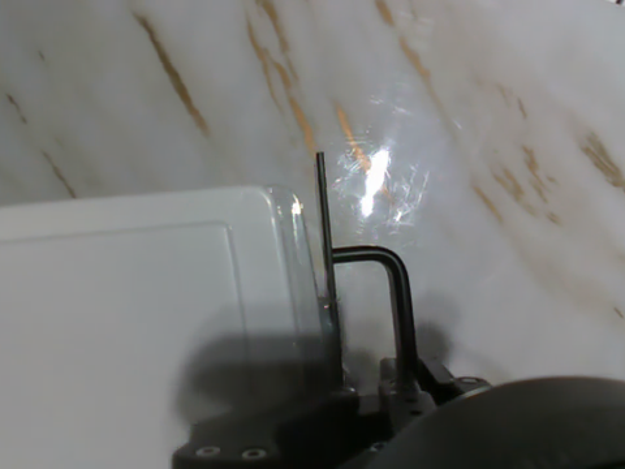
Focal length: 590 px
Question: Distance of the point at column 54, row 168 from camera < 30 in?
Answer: yes

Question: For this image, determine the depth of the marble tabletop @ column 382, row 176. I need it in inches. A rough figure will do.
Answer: about 15 in

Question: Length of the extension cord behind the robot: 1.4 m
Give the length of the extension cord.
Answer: The extension cord is 1.4 m long.

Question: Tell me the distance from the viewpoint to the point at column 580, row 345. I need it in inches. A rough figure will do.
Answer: about 15 in

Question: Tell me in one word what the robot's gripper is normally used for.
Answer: Grasping

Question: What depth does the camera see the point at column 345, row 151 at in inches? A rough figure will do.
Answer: about 15 in

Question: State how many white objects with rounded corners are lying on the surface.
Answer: Just one

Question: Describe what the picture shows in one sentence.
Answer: A dark gripper with thin metal fingers is at the edge of a white, round-cornered object on a pale marble-patterned surface with brown veins.

